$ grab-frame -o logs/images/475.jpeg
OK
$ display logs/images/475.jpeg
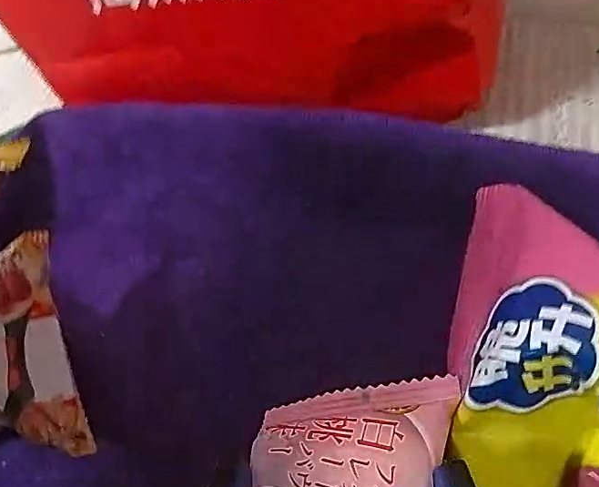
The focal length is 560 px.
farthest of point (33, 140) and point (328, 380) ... point (33, 140)
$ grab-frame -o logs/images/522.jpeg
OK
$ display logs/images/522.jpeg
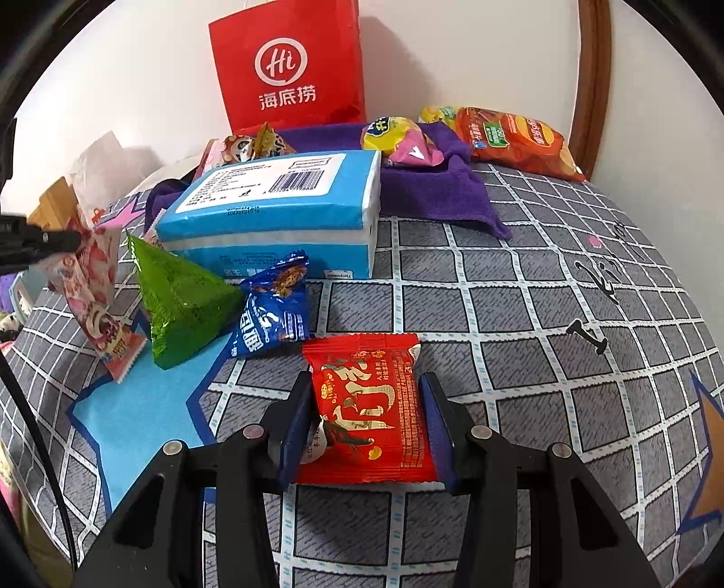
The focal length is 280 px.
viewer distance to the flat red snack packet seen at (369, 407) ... 10 centimetres
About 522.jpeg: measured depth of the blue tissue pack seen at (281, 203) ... 14 centimetres
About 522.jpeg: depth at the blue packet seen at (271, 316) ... 14 centimetres
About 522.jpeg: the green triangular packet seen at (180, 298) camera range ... 13 centimetres
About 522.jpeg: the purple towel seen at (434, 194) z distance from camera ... 20 centimetres
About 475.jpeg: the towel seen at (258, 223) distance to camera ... 21 centimetres
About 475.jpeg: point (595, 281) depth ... 12 centimetres
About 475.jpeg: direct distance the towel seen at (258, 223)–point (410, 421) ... 11 centimetres
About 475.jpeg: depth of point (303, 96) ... 23 centimetres
